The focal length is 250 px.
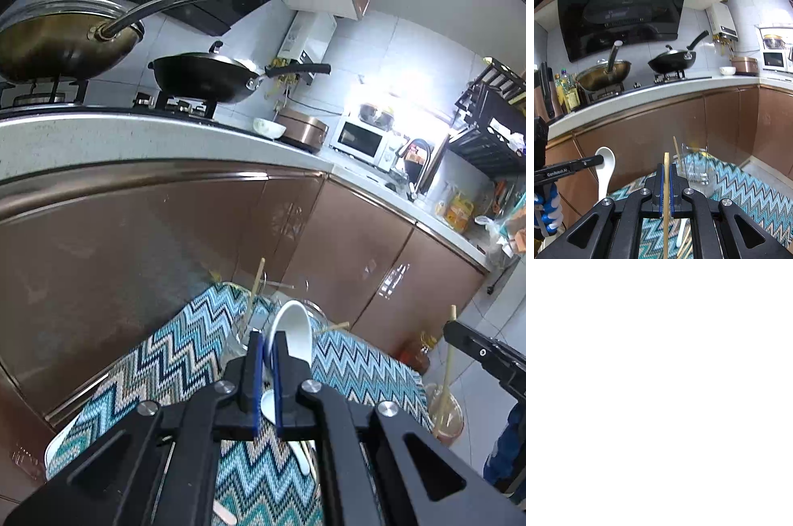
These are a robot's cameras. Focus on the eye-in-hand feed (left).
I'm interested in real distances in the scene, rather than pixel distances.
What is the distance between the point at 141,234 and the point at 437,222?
1.077 meters

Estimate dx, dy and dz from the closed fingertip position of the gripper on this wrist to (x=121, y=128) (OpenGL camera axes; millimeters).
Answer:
(-135, 167, -51)

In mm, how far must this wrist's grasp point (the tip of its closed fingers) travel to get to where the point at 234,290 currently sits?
452

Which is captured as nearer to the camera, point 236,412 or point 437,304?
point 236,412

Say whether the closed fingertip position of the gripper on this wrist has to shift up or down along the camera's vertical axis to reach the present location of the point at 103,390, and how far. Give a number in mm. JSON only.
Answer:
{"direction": "down", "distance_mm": 140}

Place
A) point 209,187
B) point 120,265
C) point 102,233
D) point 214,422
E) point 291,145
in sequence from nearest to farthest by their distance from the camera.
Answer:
point 214,422 → point 102,233 → point 120,265 → point 209,187 → point 291,145

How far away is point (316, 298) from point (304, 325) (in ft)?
3.832

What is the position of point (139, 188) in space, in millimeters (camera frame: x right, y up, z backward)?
(-142, 86, -252)

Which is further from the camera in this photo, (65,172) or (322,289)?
(322,289)

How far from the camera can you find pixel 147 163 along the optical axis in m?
0.242

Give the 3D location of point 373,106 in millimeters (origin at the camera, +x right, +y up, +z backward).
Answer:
(687, 1007, -1236)

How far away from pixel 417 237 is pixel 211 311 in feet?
3.006

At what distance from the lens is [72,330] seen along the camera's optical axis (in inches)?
9.44

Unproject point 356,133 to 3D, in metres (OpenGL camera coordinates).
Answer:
(0.590, 0.833, -1.352)

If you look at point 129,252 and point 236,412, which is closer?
point 236,412

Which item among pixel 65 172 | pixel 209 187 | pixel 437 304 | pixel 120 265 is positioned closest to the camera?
pixel 65 172

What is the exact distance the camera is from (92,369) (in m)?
0.298

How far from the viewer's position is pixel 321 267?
118.8 cm

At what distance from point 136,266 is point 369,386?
0.496 metres

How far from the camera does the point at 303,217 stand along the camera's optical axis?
41.39 inches

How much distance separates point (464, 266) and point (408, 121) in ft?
3.295

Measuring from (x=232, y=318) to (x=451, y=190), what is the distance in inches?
59.32

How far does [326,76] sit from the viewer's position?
4.274 feet

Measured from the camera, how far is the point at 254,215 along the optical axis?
0.582 m

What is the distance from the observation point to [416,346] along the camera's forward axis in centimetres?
98.5

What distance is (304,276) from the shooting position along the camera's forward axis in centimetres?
124.8

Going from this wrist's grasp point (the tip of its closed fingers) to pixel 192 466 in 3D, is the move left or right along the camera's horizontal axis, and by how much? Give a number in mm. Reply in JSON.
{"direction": "left", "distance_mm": 20}
